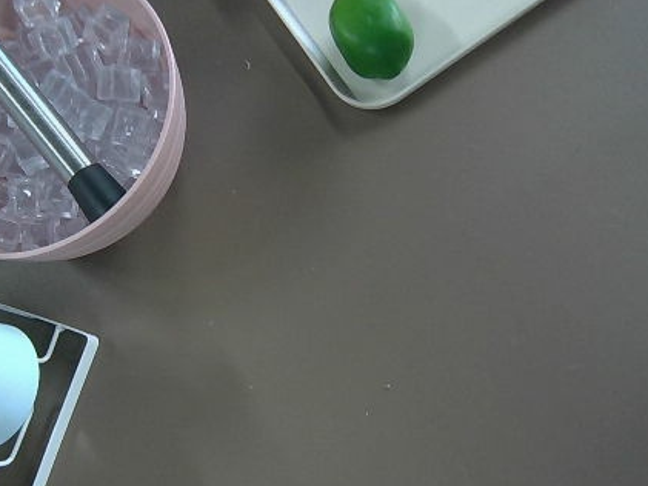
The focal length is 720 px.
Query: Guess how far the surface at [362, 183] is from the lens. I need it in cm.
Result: 50 cm
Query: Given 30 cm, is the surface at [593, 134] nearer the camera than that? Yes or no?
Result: no
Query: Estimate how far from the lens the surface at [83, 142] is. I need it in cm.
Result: 48 cm
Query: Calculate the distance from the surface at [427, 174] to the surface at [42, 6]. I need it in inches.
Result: 11 in
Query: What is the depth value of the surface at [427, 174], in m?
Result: 0.49 m
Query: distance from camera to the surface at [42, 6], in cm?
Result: 49 cm
